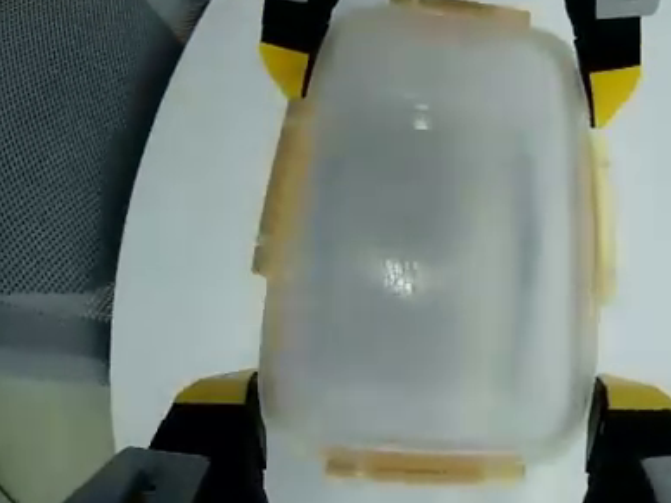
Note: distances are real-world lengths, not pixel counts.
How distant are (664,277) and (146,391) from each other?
0.322 metres

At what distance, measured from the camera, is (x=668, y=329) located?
0.488 feet

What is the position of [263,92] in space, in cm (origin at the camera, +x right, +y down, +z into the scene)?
(-4.8, -9.7, 21.1)

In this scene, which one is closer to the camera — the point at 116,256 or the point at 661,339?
the point at 661,339

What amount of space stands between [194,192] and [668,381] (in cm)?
30.9

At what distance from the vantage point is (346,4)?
0.217m

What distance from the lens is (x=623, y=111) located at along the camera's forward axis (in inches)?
6.90

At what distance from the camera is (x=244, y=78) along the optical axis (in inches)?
8.50

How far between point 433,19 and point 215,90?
0.472 feet

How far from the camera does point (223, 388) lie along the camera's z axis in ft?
0.418

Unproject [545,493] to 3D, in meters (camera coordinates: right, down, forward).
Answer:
(0.105, 0.140, 0.147)

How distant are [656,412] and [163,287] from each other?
239mm

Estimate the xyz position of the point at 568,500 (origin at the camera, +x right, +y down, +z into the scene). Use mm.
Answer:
(120, 150, 143)

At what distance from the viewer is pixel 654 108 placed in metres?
0.171

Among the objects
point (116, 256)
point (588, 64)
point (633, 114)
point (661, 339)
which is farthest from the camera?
point (116, 256)

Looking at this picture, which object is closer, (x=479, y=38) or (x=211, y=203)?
(x=479, y=38)

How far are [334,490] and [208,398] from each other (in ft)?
0.320

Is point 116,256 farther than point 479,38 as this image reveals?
Yes

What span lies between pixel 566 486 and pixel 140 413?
251 mm

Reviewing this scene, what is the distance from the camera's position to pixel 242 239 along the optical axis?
0.196 m

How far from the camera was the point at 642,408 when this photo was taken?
0.082m

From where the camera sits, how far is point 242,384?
0.130m

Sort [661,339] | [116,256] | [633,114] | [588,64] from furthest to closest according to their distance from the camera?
1. [116,256]
2. [633,114]
3. [661,339]
4. [588,64]
